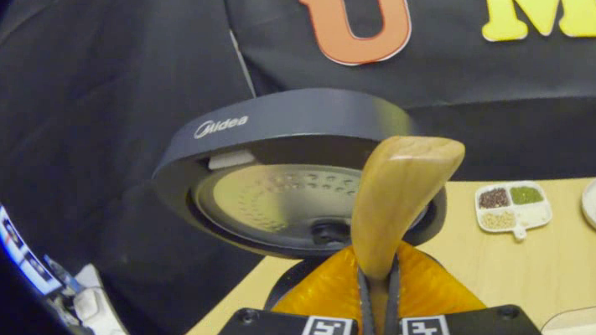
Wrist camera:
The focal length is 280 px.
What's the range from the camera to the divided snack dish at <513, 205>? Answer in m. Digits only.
0.420
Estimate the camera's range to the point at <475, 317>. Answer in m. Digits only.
0.057
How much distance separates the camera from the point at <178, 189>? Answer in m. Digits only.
0.167
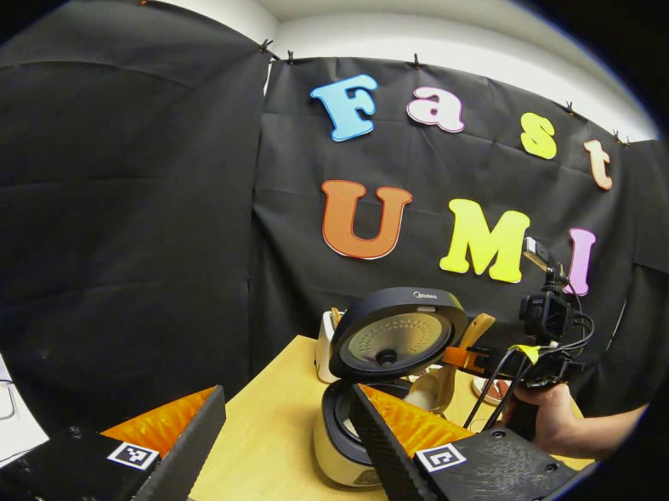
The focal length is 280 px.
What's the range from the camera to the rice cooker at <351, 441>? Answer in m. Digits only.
0.308
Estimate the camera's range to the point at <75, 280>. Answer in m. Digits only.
0.426
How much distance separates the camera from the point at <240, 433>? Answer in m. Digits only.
0.395
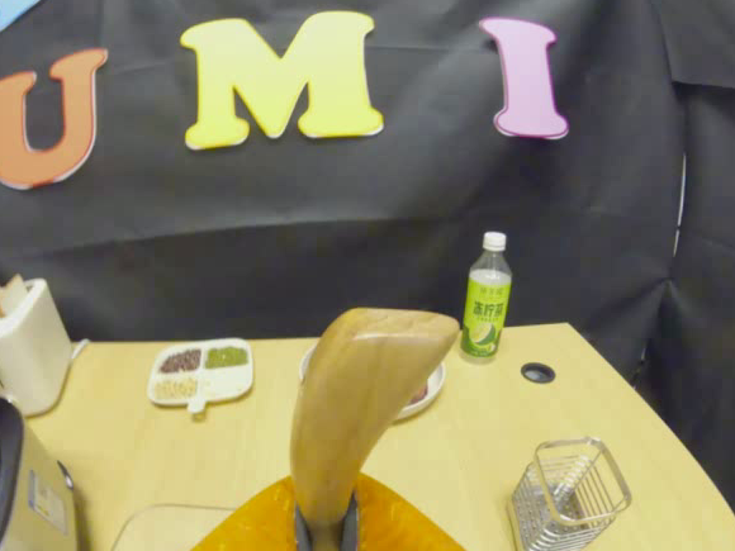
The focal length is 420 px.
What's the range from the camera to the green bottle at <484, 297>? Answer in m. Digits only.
0.555
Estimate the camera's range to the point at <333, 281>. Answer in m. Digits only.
0.757
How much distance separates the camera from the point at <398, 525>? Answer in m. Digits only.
0.096
